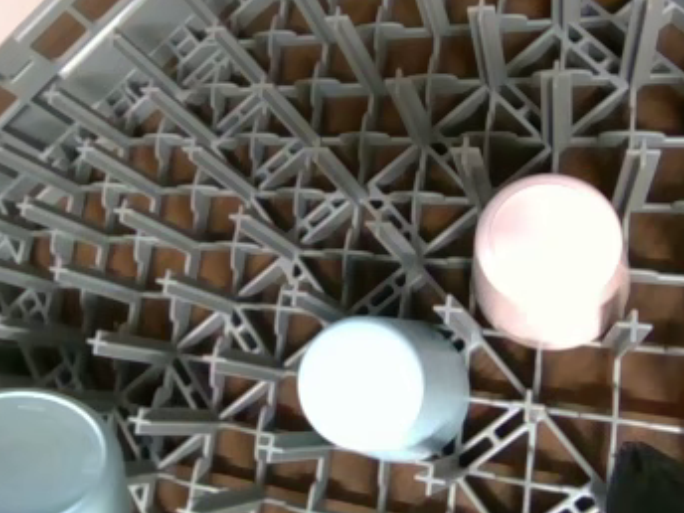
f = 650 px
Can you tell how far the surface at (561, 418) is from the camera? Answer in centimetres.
~34.1 centimetres.

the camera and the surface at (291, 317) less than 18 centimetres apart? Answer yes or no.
No.

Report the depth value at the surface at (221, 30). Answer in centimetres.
~37.1 centimetres.

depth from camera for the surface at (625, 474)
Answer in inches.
~3.7 inches.

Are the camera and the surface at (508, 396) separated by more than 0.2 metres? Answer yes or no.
Yes.

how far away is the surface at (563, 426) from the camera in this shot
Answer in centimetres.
~34.0 centimetres.

